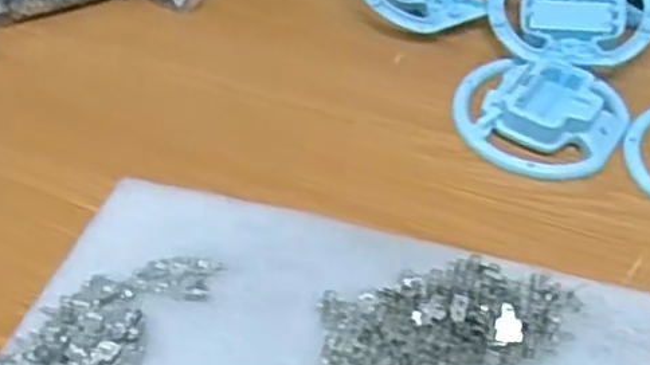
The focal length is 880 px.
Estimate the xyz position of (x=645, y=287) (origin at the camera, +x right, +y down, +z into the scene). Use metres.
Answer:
(0.163, 0.053, 0.431)

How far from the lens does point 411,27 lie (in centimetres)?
57.9

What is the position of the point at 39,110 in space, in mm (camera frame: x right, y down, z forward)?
(-161, -39, 533)

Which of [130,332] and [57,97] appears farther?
[57,97]

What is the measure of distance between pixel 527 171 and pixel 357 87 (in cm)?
12.2

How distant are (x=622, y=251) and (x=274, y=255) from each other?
0.181 metres

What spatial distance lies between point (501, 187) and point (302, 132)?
0.388 ft

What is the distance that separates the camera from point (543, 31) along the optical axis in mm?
567

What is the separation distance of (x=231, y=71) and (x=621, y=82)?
246 millimetres

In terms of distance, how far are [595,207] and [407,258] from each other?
118mm

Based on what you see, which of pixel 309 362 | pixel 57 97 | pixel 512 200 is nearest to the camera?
pixel 309 362

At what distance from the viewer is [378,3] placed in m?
0.578

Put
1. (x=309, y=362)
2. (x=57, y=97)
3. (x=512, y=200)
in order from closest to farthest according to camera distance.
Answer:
1. (x=309, y=362)
2. (x=512, y=200)
3. (x=57, y=97)

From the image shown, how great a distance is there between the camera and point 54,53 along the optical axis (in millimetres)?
575

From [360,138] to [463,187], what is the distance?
0.223 ft

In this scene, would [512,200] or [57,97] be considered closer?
[512,200]

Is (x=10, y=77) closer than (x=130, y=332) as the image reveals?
No

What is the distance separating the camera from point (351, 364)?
38.4cm

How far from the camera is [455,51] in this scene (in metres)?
0.571

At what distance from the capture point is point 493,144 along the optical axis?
0.505 m

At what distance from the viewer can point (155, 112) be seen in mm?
530

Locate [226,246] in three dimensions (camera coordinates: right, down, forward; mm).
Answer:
(-47, 32, 439)

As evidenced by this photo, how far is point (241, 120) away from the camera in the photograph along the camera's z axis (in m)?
0.525
